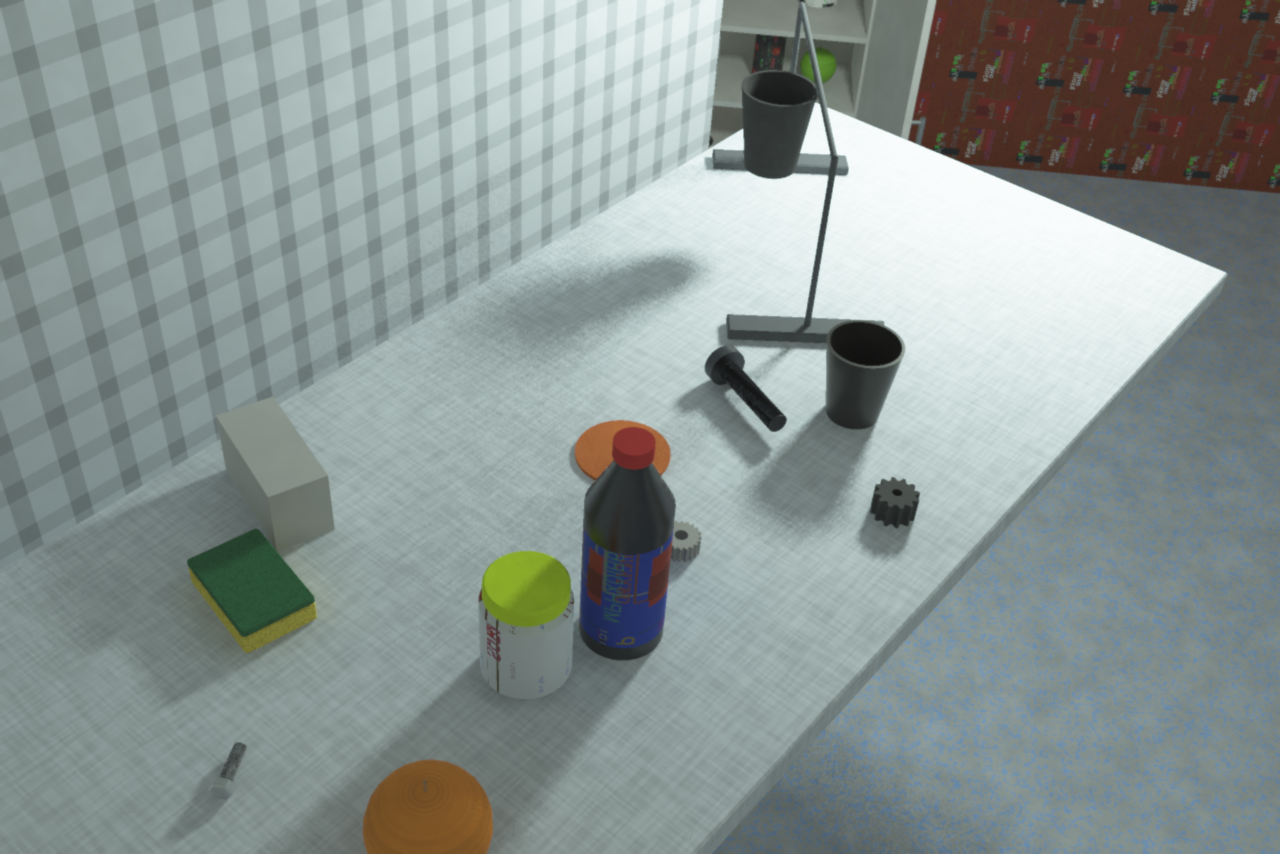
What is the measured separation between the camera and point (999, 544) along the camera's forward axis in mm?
2507

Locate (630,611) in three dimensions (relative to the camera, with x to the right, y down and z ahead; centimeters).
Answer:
(-0.7, 13.7, 104.0)

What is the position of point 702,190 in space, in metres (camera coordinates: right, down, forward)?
(0.072, -0.272, 1.606)

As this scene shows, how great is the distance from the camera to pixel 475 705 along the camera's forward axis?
40.84 inches

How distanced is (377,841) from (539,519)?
1.199 ft

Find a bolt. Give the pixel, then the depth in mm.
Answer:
[228,773], 968 mm

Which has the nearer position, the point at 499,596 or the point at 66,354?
the point at 499,596

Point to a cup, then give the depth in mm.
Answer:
(855, 383), 1256 mm

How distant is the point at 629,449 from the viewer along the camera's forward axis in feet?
3.171

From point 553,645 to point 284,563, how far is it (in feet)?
0.792

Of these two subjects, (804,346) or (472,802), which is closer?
(472,802)

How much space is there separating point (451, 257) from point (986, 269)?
1.975 feet

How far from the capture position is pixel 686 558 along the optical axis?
115.7 centimetres

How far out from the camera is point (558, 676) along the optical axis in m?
1.037

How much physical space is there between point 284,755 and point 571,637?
220mm

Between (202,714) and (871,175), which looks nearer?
(202,714)

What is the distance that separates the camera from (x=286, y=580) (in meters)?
1.086

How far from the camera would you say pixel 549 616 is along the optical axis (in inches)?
38.93

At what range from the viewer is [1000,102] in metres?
3.415
